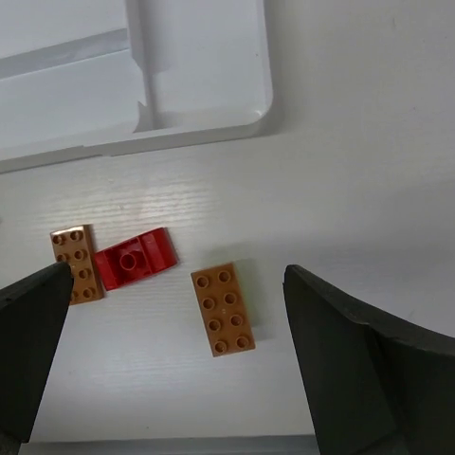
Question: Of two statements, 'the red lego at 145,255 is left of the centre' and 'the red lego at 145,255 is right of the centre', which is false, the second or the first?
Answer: the second

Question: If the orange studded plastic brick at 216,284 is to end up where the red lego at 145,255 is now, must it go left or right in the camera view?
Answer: left

